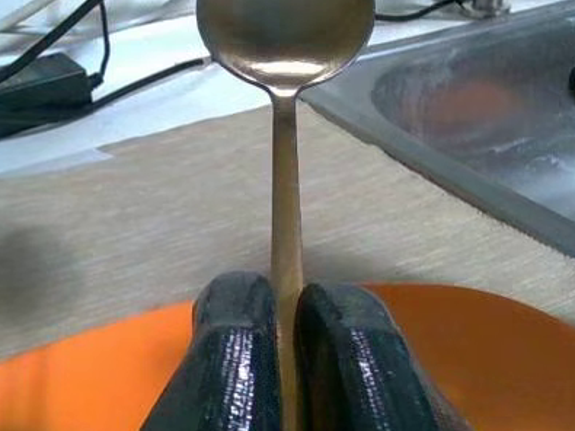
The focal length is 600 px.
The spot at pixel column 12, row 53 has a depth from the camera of 416 mm.
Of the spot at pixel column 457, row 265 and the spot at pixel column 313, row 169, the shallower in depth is the spot at pixel column 457, row 265.
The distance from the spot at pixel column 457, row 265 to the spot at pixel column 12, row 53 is 343 mm.
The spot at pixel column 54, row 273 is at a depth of 264 mm.
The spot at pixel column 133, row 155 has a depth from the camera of 365 mm.
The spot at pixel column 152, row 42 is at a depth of 479 mm.
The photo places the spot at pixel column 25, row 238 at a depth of 289 mm.
